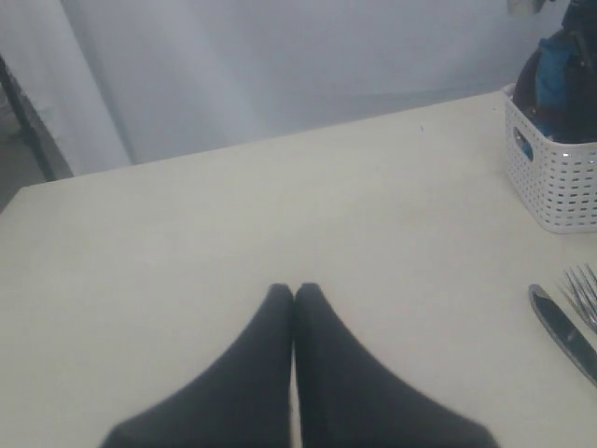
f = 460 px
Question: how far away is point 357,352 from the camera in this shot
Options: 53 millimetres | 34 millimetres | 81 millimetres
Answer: 81 millimetres

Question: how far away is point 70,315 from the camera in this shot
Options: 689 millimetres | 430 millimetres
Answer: 430 millimetres

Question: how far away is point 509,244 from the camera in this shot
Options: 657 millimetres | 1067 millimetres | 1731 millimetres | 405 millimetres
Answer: 405 millimetres

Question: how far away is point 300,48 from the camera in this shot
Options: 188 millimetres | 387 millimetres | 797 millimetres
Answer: 797 millimetres

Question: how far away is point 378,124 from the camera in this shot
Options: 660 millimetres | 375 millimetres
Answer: 660 millimetres

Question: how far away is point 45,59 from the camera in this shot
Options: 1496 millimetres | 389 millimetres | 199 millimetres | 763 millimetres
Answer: 763 millimetres

